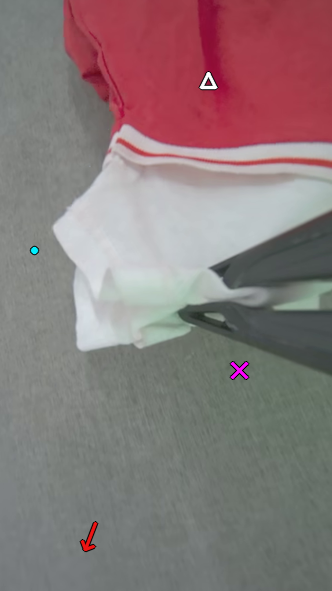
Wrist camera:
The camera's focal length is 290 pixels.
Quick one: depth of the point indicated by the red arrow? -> 16.1 cm
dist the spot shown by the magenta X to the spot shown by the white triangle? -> 15.8 cm
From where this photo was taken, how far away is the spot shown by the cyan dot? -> 19.6 cm
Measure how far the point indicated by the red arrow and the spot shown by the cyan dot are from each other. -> 19.4 cm
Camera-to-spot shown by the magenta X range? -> 15.5 cm
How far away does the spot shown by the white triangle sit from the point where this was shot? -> 15.4 cm
